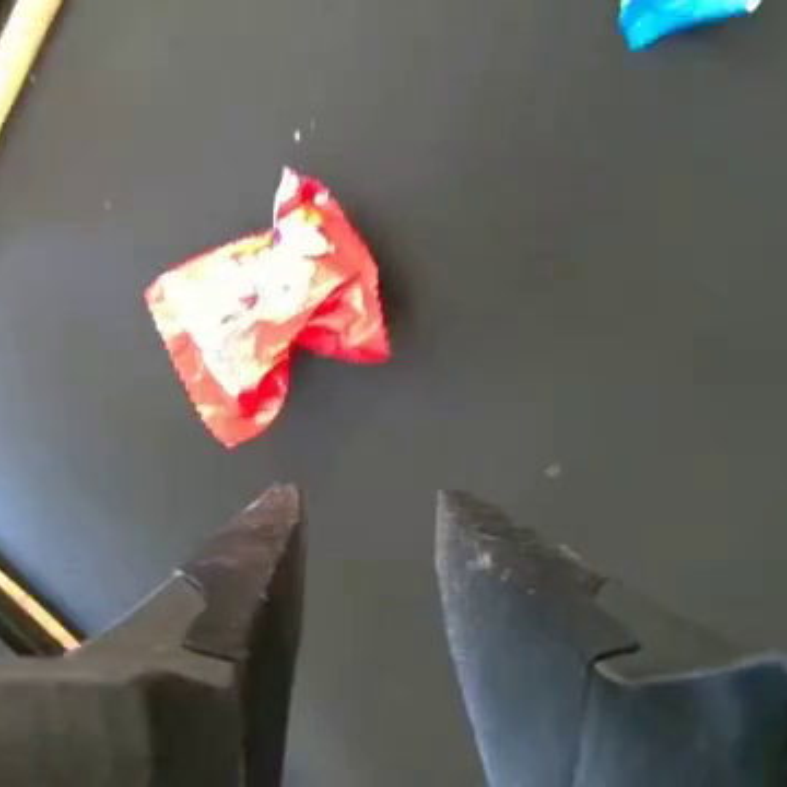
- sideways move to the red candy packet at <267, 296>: 0.024m to the left
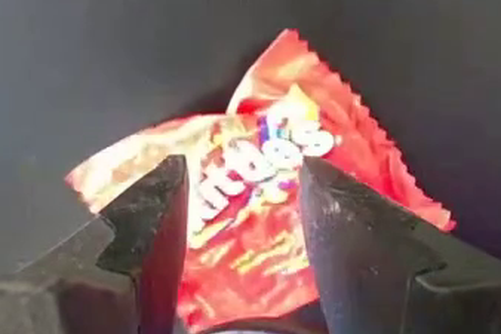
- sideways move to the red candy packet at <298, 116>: 0.014m to the right
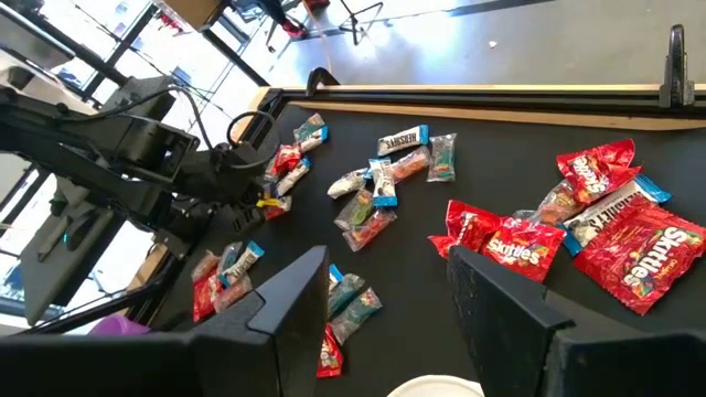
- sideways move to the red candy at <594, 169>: 0.223m to the right
